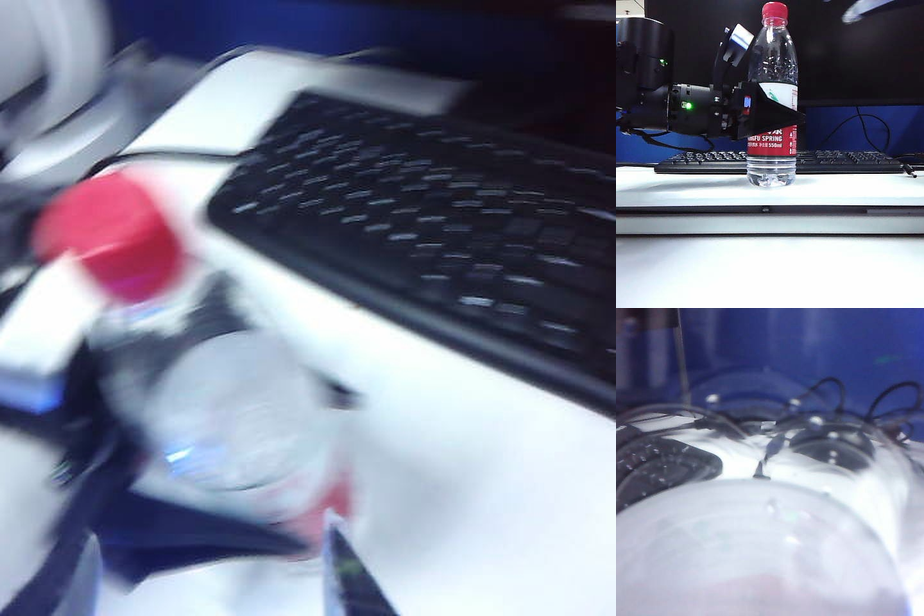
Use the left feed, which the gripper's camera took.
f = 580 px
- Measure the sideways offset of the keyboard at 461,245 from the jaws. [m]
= 0.124 to the right
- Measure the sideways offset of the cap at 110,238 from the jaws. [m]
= 0.027 to the left
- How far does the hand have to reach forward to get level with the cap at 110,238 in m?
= 0.057
